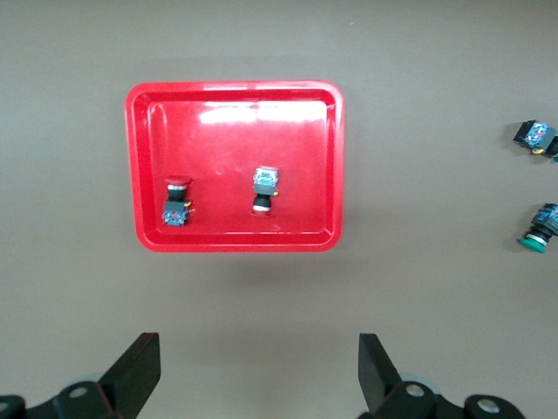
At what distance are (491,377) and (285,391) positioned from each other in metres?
0.380

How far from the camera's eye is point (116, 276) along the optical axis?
58.9cm

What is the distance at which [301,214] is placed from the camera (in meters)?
0.565

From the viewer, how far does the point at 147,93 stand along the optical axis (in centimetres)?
50.7

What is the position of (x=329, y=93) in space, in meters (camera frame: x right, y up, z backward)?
(0.071, 0.179, -0.506)

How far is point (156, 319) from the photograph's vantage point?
0.603 m

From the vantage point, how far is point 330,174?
538 millimetres

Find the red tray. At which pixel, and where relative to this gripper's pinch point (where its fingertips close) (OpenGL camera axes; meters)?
(227, 140), offset (-0.078, 0.179, -0.380)

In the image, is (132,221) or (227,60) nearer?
(227,60)

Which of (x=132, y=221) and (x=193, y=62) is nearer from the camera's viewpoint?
(x=193, y=62)

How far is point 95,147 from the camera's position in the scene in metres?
0.549

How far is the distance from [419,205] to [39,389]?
770 millimetres

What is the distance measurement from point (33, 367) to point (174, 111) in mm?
542

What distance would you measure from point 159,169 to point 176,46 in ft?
0.634

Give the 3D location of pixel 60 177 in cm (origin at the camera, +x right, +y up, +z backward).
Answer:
(-36.9, 5.9, -55.9)

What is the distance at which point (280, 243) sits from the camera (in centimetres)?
55.0

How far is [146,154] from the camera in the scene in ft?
1.768
